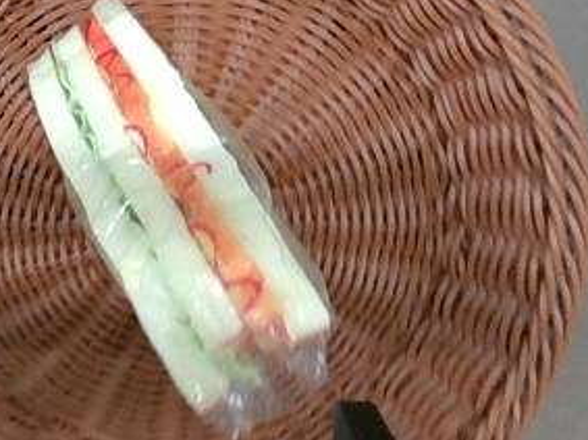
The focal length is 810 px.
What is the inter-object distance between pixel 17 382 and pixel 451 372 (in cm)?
18.0

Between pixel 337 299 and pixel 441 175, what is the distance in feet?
0.218

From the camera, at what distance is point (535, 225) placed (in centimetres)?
31.4

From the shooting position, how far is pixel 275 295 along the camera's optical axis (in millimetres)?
227

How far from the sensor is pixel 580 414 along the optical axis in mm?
392

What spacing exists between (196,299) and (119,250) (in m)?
0.033

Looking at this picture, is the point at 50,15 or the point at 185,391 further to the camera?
the point at 50,15

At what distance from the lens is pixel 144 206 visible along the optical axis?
244 mm

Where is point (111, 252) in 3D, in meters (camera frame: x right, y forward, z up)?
(-0.056, 0.245, -0.010)

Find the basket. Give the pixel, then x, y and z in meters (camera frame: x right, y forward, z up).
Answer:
(447, 63), at (0.057, 0.313, 0.060)

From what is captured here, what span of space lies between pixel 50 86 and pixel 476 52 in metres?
0.153

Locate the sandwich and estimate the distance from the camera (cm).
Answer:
[177,218], 23.9 cm

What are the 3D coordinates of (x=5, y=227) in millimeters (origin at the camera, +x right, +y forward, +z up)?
(-118, 317, -3)

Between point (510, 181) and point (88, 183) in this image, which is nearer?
point (88, 183)

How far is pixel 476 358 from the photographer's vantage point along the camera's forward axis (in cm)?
33.4

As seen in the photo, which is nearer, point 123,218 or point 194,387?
point 194,387

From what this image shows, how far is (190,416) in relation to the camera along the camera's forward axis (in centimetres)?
35.3

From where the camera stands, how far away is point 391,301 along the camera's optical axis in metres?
0.352

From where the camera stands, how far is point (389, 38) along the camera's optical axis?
0.326m
